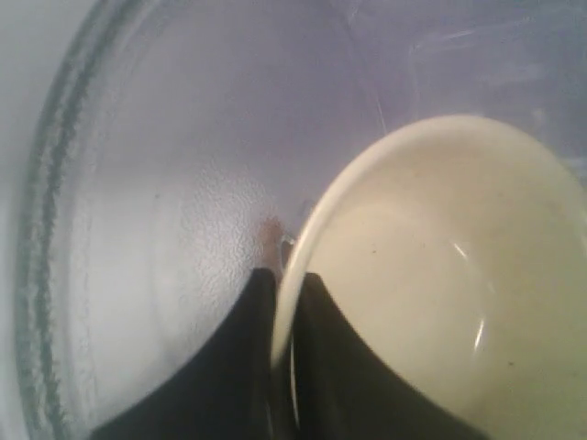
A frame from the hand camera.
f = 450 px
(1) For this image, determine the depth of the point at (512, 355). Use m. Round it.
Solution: 0.17 m
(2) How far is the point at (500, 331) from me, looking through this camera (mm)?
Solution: 171 mm
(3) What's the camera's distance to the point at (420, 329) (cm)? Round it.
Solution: 17 cm
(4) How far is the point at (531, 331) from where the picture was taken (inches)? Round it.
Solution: 7 in
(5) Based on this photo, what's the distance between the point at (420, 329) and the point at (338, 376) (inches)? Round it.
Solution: 4 in
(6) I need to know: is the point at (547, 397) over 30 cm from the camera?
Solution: nope
